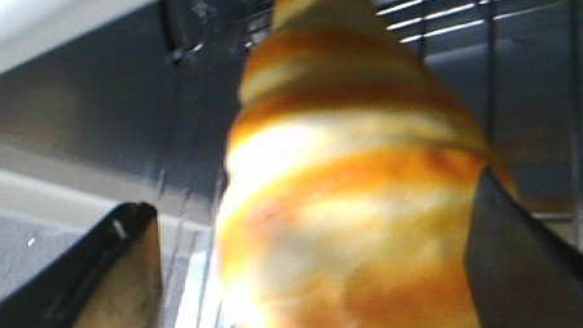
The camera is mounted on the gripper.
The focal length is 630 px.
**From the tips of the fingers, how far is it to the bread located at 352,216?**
~0.5 in

